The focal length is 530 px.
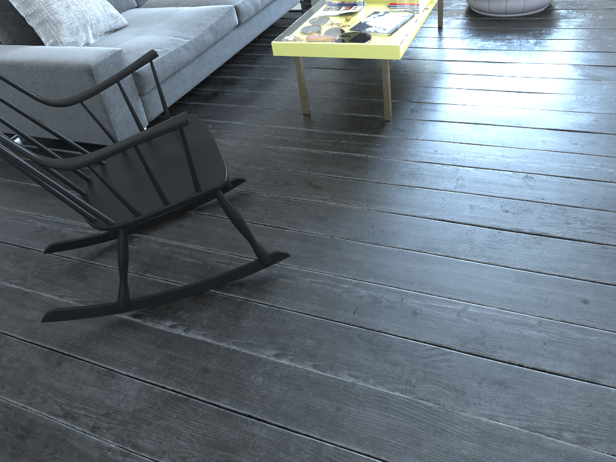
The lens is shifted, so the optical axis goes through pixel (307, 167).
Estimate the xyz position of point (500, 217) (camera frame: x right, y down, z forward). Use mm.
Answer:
(664, 171, 1825)

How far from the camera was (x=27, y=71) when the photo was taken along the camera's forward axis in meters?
2.40

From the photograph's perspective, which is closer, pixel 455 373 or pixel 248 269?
pixel 455 373

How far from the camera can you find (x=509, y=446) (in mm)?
1190

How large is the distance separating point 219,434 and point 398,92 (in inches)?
74.4

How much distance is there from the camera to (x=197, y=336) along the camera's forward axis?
1568 millimetres

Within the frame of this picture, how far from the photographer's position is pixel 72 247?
6.30 feet

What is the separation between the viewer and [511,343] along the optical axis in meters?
1.41

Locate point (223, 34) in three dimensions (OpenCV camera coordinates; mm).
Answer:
(-491, -774, 3075)

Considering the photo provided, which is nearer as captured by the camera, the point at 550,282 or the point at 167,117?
the point at 550,282

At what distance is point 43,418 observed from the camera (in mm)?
1403

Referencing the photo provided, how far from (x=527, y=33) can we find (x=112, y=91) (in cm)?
237

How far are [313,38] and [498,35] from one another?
772 centimetres

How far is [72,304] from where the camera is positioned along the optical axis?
5.74 feet

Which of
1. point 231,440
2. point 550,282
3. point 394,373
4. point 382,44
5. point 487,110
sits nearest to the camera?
point 231,440

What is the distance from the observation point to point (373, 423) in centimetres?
128

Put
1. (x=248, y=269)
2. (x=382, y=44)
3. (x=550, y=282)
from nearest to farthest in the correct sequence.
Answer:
1. (x=550, y=282)
2. (x=248, y=269)
3. (x=382, y=44)

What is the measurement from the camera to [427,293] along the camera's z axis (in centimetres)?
159

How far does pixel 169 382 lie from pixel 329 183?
0.98 meters

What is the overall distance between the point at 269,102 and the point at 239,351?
1.58 m

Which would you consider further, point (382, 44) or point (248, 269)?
point (382, 44)

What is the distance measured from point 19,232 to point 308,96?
1496mm

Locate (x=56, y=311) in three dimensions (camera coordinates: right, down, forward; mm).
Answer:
(-759, 434, 1602)
